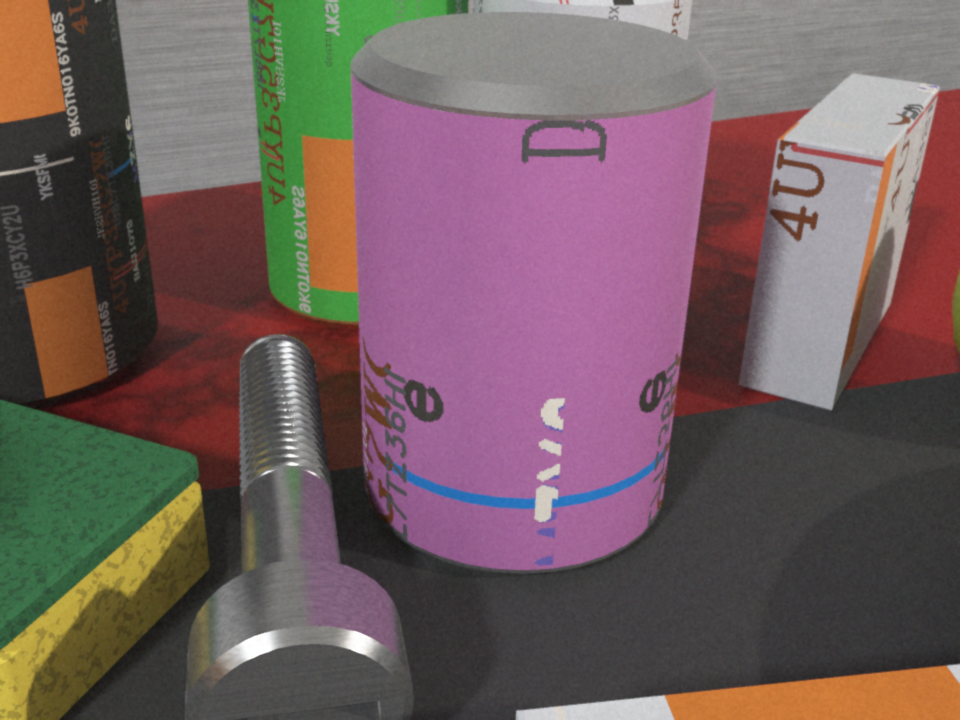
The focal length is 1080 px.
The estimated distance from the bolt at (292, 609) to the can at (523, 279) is 7cm.
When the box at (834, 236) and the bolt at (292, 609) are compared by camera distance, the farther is the box.
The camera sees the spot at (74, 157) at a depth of 28cm.
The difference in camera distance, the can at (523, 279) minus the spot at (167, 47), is -41cm.
